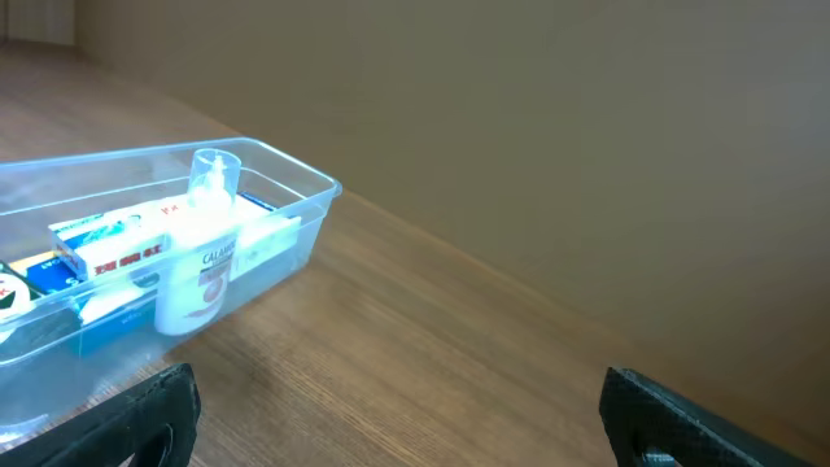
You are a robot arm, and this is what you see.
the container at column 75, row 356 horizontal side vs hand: left
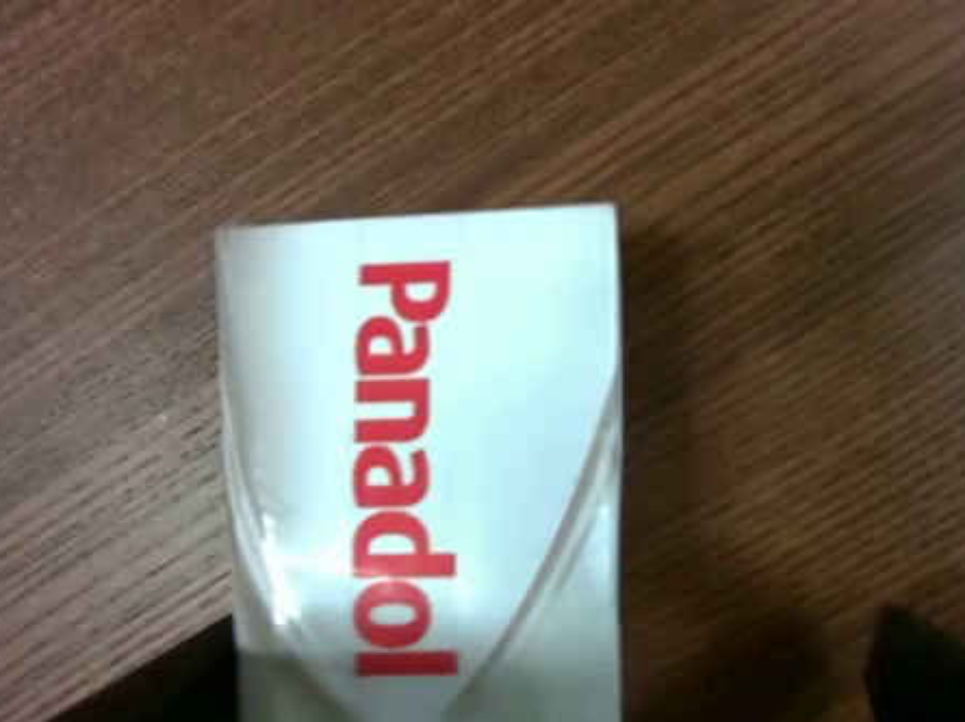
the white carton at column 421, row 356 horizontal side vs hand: left
